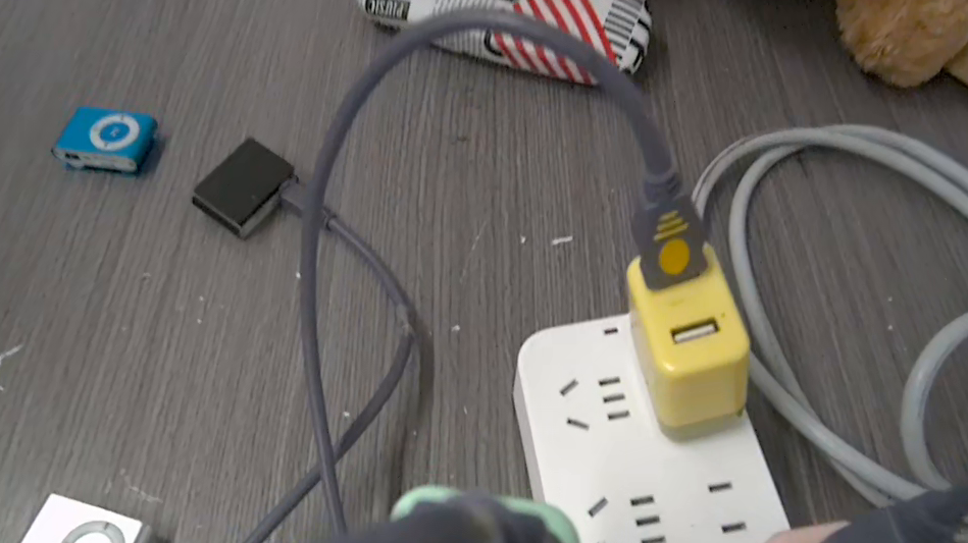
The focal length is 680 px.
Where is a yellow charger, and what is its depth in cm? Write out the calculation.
Pixel: (689, 331)
Edge pixels: (678, 283), (710, 422)
Apparent size = √((710 - 678)² + (422 - 283)²) = 143 px
True size ≈ 4.2 cm
Depth = focal length · true size / apparent size = 680 · 4.2 / 143 = 20.0 cm
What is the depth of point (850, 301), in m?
0.30
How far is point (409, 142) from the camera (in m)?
0.34
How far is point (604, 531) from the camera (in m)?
0.22
